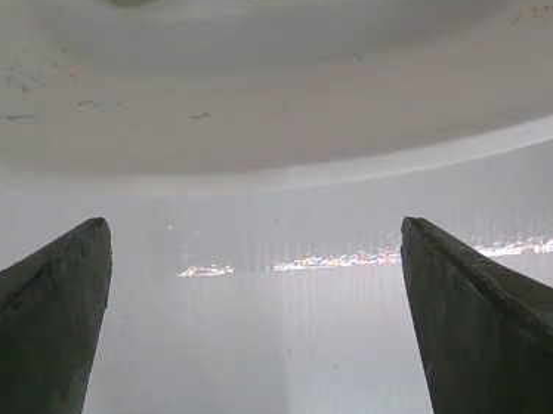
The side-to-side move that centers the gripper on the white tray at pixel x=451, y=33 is 3.3 inches right.
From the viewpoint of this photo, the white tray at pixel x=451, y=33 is 9.7 inches away.
